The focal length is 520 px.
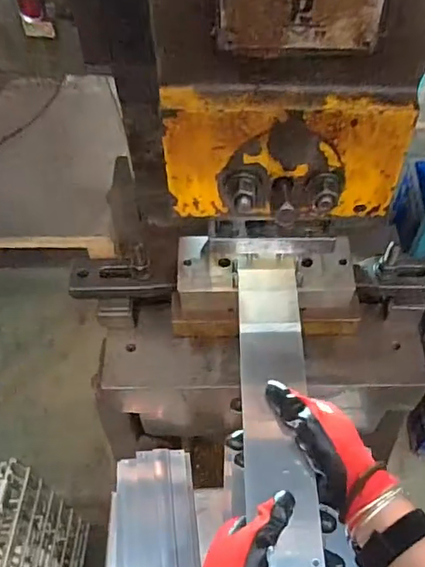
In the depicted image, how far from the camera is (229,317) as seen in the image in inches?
22.22

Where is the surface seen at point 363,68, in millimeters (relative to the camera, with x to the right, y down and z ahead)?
(98, -128, 364)

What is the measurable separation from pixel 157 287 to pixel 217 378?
0.118 m

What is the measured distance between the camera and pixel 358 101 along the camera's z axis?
36.8 centimetres

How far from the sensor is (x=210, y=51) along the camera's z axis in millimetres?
365

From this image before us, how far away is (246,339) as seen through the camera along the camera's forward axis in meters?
0.514

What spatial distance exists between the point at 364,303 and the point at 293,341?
149mm

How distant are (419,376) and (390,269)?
0.410 feet

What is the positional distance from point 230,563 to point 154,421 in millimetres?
312

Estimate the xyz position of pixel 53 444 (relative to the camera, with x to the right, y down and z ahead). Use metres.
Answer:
(-0.399, 0.416, 1.282)

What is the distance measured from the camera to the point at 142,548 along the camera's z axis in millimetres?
561

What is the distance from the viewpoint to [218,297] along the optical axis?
567 mm

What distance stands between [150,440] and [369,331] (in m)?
0.381

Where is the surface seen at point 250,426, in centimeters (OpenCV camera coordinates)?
(3.5, 13.2, 45.2)

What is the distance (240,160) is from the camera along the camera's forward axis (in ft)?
1.296

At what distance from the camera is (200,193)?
41.4 centimetres

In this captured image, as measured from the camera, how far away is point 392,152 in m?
0.385

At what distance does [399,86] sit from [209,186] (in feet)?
0.462
